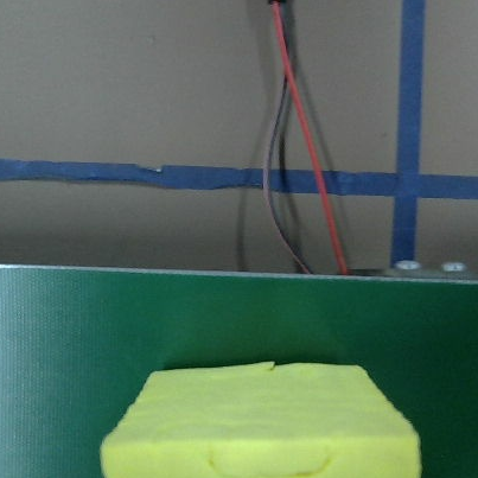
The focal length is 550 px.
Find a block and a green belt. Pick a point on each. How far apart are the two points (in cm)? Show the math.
Block: pixel (263, 463), depth ≈ 11.2 cm
Green belt: pixel (191, 343), depth ≈ 16.8 cm
Difference across the image ≈ 2.5 cm
Depth difference = 16.8 - 11.2 = 5.6 cm
Total distance = √(difference across the image² + depth difference²) = √(2.5² + 5.6²) = 6.1 cm
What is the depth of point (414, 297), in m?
0.167
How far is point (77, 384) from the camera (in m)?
0.169
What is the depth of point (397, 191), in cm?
24.1
